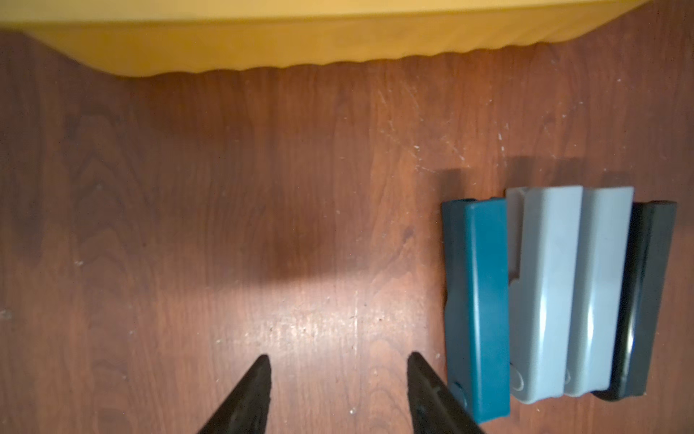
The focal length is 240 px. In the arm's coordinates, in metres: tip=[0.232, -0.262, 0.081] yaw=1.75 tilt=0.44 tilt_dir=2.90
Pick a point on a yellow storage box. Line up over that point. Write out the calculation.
Yellow storage box: at (126, 37)
Where the gripper would land: (324, 291)
Offset right in the image ≈ -0.073 m
Offset up in the image ≈ 0.109 m
Image right, in the arm's axes = (cos(yaw), sin(yaw)) = (cos(1.75), sin(1.75)) = (-0.178, 0.984)
Image up, in the arm's axes = (-sin(yaw), cos(yaw)) = (-0.984, -0.178)
Move = offset right · image right + offset up · image up = -0.073 · (-0.178, 0.984) + 0.109 · (-0.984, -0.178) = (-0.094, -0.091) m
New position = tip + move = (0.232, -0.262) + (-0.094, -0.091) = (0.138, -0.353) m
Distance to move = √((-0.094)² + (-0.091)²) = 0.131 m
Lined up to begin with (within 0.02 m)? 0.131 ≥ 0.02, so no
